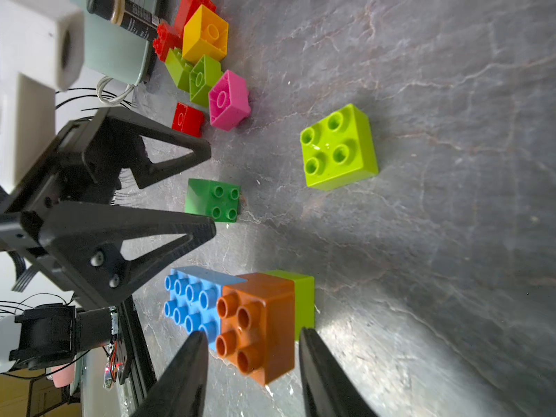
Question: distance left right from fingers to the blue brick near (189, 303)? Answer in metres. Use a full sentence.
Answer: The left-right offset of the blue brick near (189, 303) with respect to the end effector is 0.038 metres to the left.

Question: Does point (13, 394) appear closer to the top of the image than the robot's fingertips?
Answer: No.

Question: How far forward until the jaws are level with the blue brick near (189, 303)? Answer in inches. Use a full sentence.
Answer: The blue brick near (189, 303) lies ahead of the gripper tips, along the gripper axis, by 1.5 inches.

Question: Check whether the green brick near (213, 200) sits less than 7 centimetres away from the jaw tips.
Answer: No

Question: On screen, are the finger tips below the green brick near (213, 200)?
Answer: Yes.

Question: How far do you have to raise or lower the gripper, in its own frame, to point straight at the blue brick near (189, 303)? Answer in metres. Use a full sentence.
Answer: For the arm to point straight at the blue brick near (189, 303), its up/down shift in the gripper's own frame is 0.022 metres down.

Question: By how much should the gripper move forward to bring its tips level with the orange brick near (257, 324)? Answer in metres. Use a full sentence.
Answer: In the gripper's forward direction, the gap from the tips to the orange brick near (257, 324) measures 0.007 metres.

